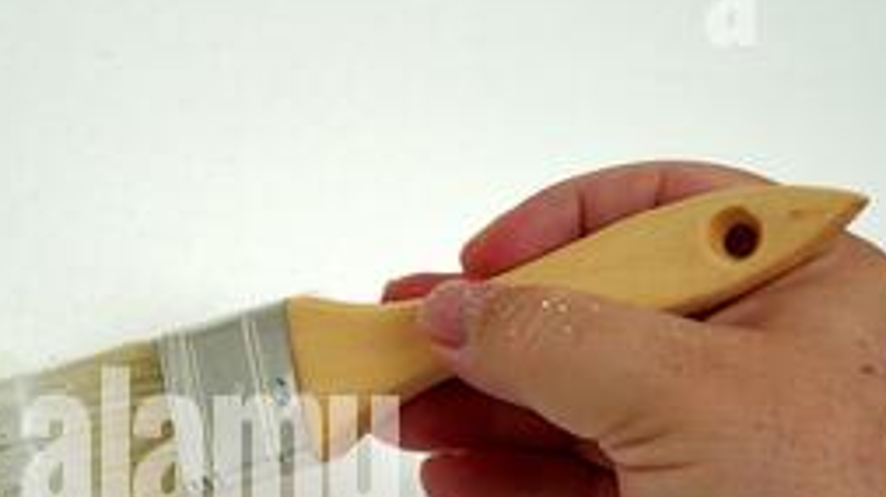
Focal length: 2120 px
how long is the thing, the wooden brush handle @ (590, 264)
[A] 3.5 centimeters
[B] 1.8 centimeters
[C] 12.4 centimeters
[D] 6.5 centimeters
[C] 12.4 centimeters
